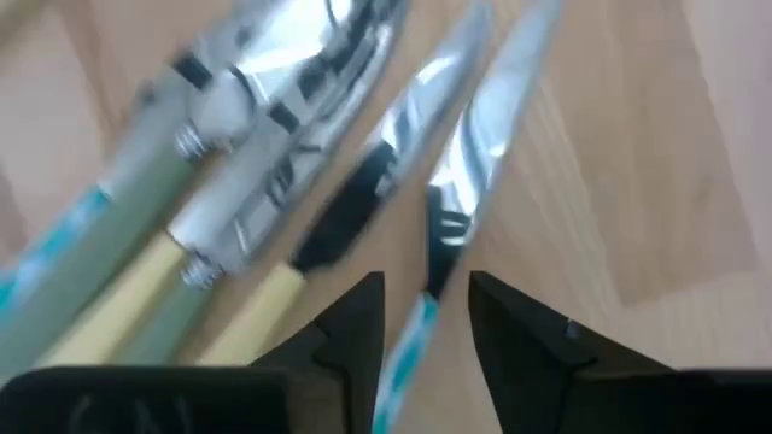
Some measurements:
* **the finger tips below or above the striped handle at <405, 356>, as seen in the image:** above
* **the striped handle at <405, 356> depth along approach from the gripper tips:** 1 centimeter
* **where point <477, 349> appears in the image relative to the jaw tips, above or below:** below
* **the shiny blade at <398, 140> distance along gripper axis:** 3 centimeters
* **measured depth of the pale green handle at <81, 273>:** 12 centimeters
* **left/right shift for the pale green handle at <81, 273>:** left by 11 centimeters
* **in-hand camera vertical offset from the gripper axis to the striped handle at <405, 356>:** down by 3 centimeters
